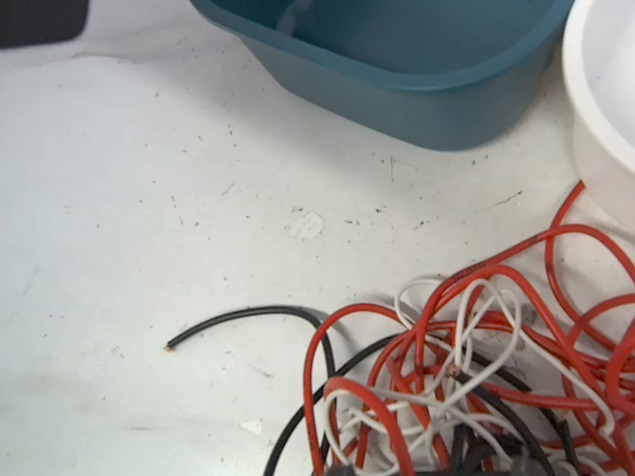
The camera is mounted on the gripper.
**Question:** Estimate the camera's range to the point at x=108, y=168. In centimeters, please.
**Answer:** 27.5 centimeters

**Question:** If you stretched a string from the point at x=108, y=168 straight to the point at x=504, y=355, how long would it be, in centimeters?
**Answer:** 21.8 centimeters

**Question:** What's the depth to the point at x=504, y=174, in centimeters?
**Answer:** 19.3 centimeters

